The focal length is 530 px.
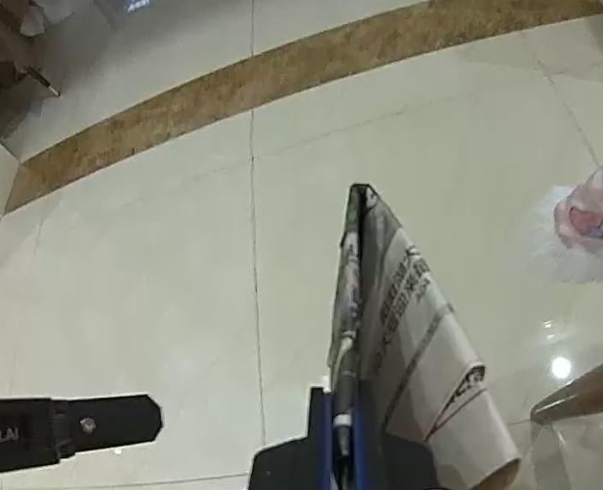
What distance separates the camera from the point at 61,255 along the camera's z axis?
147.3 centimetres

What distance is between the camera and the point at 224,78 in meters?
1.63

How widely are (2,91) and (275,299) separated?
2.23 meters

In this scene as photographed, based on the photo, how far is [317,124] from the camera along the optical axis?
135.0cm

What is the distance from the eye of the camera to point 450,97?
1245 mm

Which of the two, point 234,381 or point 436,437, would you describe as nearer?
point 436,437

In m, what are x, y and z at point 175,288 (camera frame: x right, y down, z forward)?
(-0.301, 0.100, 1.233)

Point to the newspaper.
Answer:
(407, 329)

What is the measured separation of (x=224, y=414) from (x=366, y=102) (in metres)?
0.84

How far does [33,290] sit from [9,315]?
0.12 meters

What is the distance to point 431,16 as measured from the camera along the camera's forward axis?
1455 mm

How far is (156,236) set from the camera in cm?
135.2

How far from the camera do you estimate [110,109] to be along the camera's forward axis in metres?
1.82

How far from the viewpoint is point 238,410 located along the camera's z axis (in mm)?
1005

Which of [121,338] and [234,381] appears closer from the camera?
[234,381]

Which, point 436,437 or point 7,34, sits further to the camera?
point 7,34

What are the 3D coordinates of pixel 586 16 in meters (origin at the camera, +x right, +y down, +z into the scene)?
(0.794, -0.660, 1.247)

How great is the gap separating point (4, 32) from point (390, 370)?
2.23 meters
